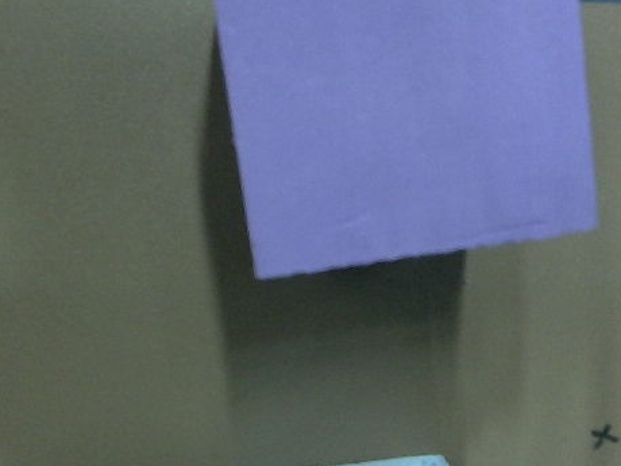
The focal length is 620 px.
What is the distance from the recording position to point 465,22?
10.4 cm

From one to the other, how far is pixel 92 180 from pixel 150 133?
1.9 centimetres

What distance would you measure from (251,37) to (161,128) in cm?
6.4

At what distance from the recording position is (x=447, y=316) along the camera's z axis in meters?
0.17

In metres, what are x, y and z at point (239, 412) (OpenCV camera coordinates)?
(-0.019, 0.048, 0.166)

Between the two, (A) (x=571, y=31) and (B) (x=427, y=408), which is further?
(B) (x=427, y=408)

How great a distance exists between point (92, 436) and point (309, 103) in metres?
0.11

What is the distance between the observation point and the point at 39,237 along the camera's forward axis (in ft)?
0.52

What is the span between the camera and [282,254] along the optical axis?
10.4 cm

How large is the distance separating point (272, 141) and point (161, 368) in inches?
3.36

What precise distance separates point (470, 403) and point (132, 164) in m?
0.11

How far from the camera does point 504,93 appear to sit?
4.16 inches

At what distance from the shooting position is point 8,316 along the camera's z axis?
157 millimetres

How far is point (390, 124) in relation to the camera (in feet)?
0.34

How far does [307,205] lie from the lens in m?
0.10

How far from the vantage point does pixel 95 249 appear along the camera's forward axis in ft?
0.52

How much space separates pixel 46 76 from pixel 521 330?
0.463 ft

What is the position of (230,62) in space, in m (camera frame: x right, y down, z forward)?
(-0.013, -0.027, 0.101)

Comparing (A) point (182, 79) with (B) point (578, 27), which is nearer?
(B) point (578, 27)

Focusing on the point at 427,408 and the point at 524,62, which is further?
the point at 427,408

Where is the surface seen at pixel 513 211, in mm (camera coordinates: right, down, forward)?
(35, -4, 108)
